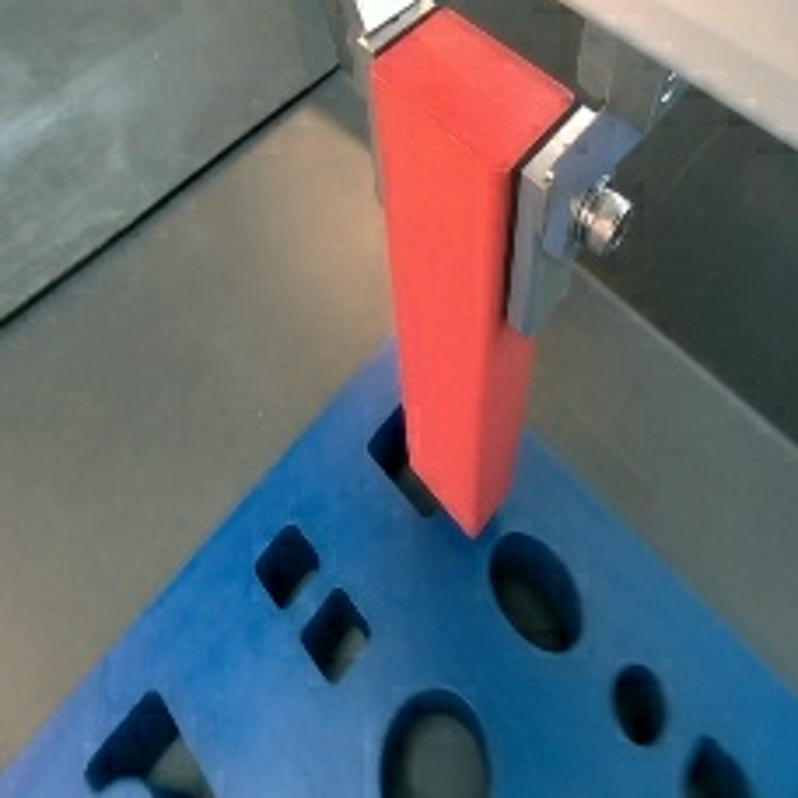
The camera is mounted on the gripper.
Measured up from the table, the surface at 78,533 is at 0.0 cm.
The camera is 28.4 cm above the table.
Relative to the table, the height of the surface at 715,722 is 4.9 cm.
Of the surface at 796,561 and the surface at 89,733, the surface at 796,561 is lower.
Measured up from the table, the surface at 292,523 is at 4.9 cm.
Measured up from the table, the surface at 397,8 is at 21.6 cm.
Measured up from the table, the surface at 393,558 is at 4.9 cm.
